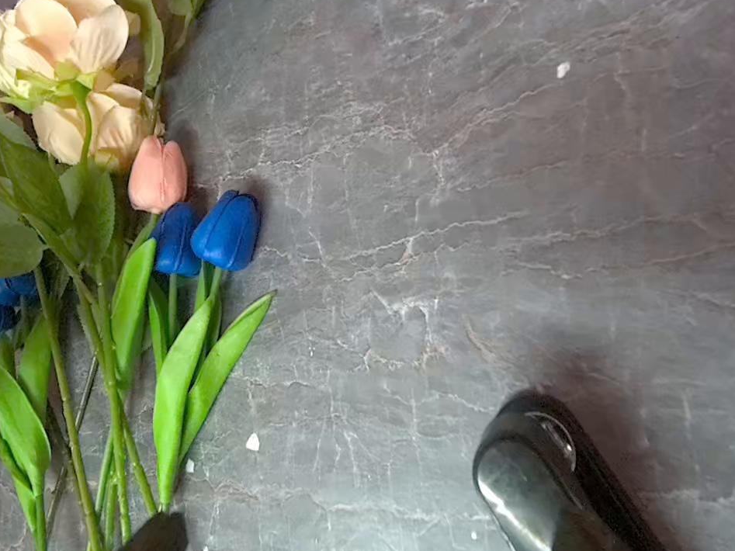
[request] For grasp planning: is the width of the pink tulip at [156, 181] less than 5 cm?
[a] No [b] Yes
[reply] [b]
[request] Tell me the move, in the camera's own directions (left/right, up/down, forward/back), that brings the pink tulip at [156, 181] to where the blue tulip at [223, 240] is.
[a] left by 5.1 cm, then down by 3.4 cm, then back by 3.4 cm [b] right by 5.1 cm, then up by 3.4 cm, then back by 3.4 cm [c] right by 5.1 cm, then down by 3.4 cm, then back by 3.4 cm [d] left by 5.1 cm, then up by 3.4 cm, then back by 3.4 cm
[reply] [c]
